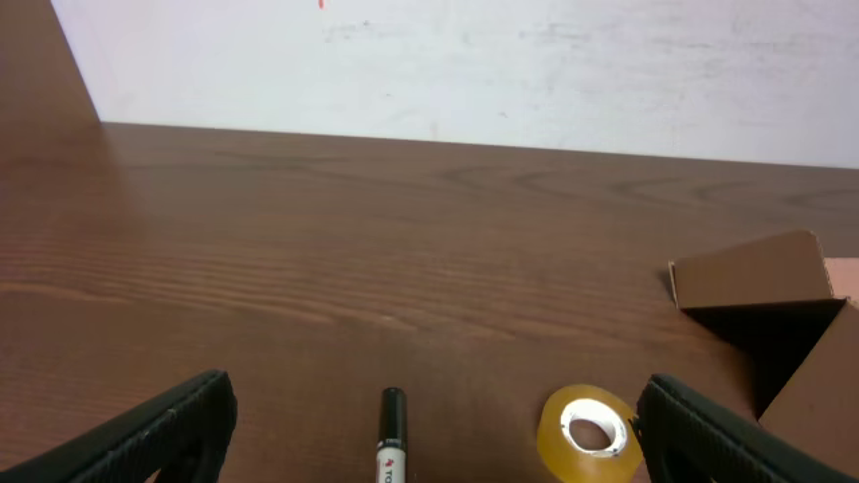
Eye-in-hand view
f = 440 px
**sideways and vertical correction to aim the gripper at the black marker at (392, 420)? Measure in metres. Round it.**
0.02 meters to the left, 0.12 meters down

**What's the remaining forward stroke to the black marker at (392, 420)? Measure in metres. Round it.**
0.10 meters

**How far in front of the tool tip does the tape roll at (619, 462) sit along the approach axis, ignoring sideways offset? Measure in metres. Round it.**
0.08 meters

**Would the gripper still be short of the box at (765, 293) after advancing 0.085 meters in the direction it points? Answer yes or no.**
yes

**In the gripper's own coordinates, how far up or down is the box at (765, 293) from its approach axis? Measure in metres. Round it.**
0.07 meters down

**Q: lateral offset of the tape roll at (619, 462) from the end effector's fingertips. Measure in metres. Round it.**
0.10 meters to the right

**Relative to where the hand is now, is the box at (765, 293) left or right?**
right

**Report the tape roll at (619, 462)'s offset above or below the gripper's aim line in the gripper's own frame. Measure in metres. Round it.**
0.13 meters down

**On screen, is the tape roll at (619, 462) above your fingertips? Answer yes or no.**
no

